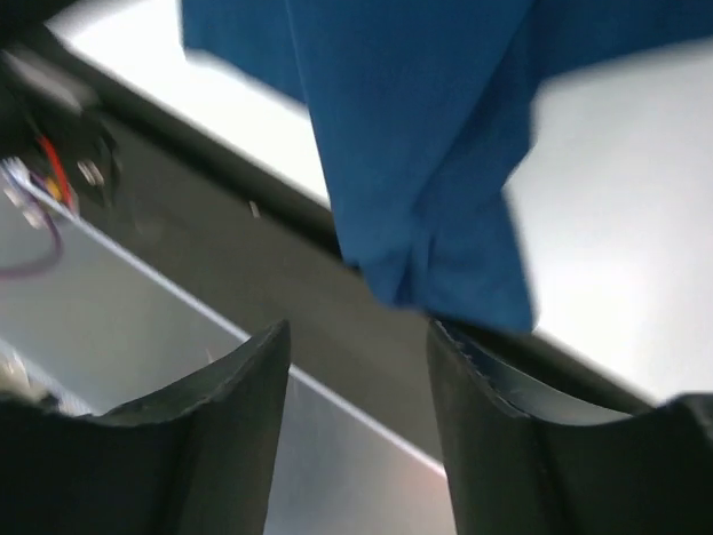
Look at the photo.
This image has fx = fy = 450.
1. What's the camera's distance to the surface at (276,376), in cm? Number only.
12.5
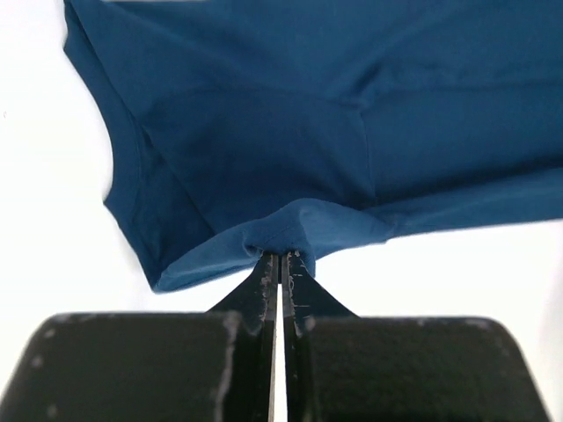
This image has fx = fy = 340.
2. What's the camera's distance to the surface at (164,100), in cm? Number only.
30.1
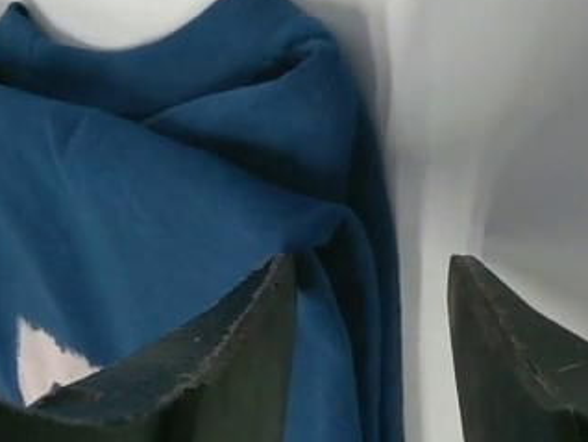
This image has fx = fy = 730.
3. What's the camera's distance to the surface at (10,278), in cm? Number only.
30.0
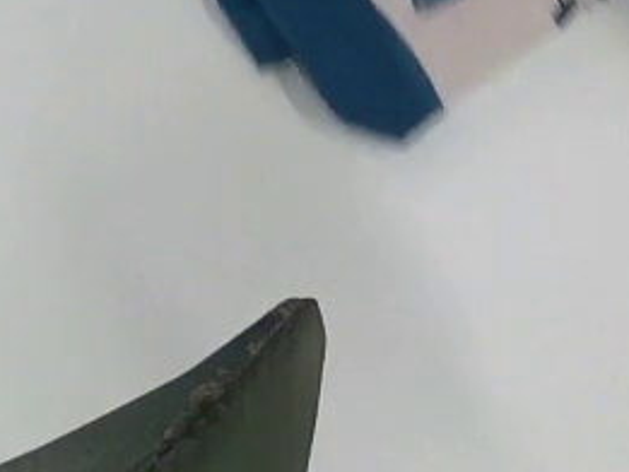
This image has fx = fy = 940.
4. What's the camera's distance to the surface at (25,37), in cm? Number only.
40.3
